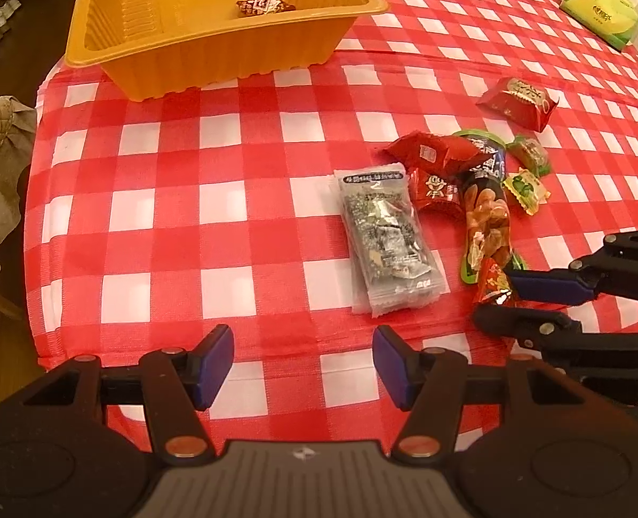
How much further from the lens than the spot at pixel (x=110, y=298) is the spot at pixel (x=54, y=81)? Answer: 5.7 cm
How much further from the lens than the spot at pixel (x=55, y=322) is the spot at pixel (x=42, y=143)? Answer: 4.5 cm
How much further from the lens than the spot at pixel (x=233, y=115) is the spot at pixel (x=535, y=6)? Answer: 20.4 cm
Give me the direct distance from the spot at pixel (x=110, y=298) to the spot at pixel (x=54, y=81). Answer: 20.5 cm
